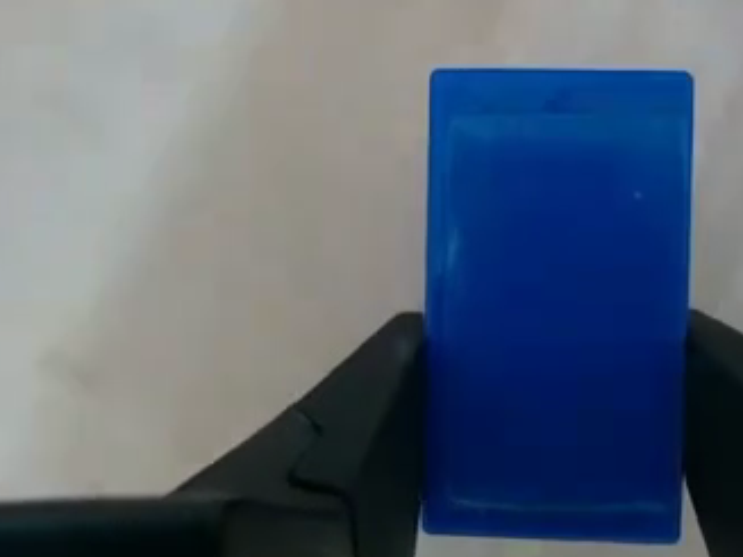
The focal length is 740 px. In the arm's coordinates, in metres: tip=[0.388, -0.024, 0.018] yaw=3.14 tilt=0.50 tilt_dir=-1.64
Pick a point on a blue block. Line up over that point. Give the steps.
Blue block: pixel (557, 305)
Where the gripper would land: (541, 336)
Error right in the image ≈ -0.001 m
Error up in the image ≈ 0.004 m
Image right, in the arm's axes = (cos(yaw), sin(yaw)) = (cos(3.14), sin(3.14)) = (-1.000, 0.002)
Image up, in the arm's axes = (-sin(yaw), cos(yaw)) = (-0.002, -1.000)
Move = error right · image right + error up · image up = -0.001 · (-1.000, 0.002) + 0.004 · (-0.002, -1.000) = (0.001, -0.004) m
New position = tip + move = (0.388, -0.024) + (0.001, -0.004) = (0.389, -0.028) m
Distance to move = √(0.001² + (-0.004)²) = 0.004 m
Lined up before the move (within 0.02 m)? 0.004 < 0.02, so yes
